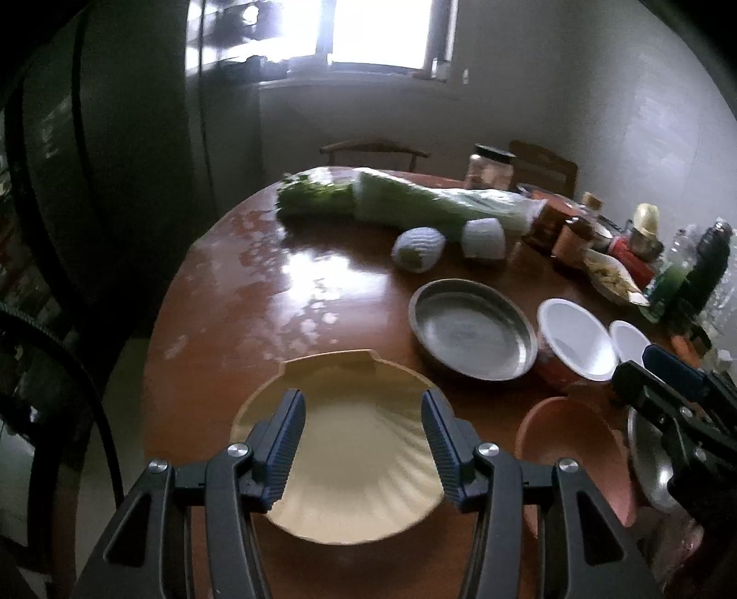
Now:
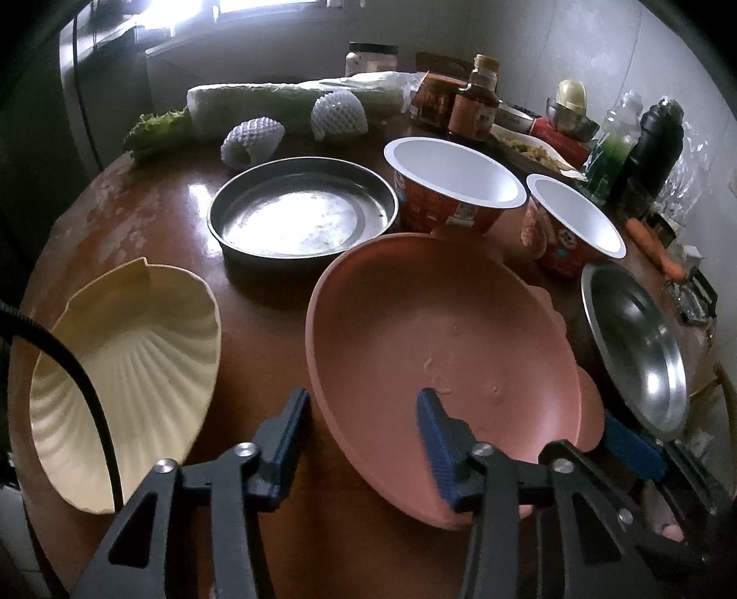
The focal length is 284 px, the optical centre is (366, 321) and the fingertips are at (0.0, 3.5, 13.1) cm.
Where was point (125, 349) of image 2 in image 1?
[348, 418]
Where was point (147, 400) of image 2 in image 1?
[379, 465]
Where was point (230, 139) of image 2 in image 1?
[406, 243]
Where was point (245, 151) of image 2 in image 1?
[421, 259]
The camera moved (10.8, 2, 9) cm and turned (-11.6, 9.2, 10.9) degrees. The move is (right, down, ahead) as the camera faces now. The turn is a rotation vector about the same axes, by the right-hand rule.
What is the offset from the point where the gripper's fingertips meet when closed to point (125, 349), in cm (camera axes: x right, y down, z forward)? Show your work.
In image 1: (348, 418)
Lens distortion: too large to triangulate
Estimated depth ≈ 12.4 cm
Right of the camera ≈ -14.6 cm
Down from the camera ≈ 1.7 cm
From the fingertips = (right, down, depth) - fingertips = (-14.6, 1.7, 12.4) - (0.0, 3.5, 13.1) = (-14.6, -1.8, -0.7) cm
Between the fingers? no
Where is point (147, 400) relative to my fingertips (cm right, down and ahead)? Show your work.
In image 1: (379, 465)
Lens distortion: too large to triangulate
Estimated depth ≈ 11.2 cm
Right of the camera ≈ -11.6 cm
Down from the camera ≈ 4.2 cm
From the fingertips = (right, down, depth) - fingertips = (-11.6, 4.2, 11.2) - (0.0, 3.5, 13.1) = (-11.6, 0.7, -1.9) cm
Between the fingers? no
